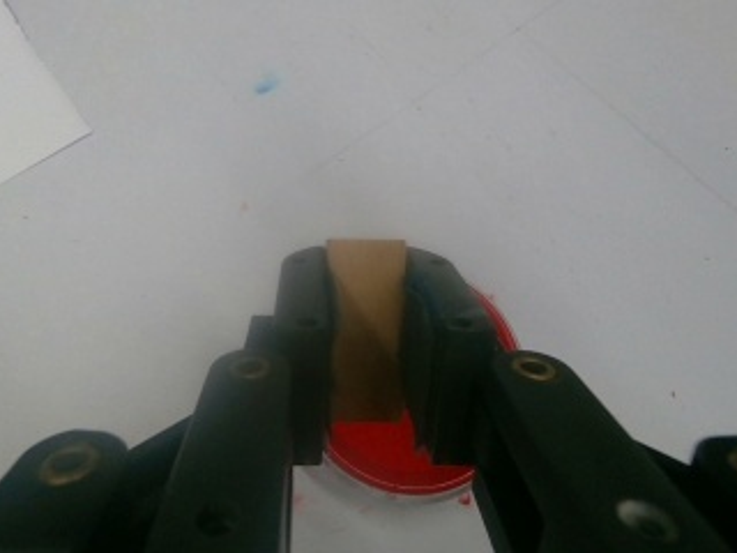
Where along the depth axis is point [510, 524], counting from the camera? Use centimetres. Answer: about 7 cm
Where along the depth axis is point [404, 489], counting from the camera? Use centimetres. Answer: about 15 cm
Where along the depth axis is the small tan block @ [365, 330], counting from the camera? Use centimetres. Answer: about 10 cm
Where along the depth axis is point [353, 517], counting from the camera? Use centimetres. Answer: about 16 cm
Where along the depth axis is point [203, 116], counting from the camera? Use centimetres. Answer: about 21 cm
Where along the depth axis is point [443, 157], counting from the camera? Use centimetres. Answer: about 22 cm
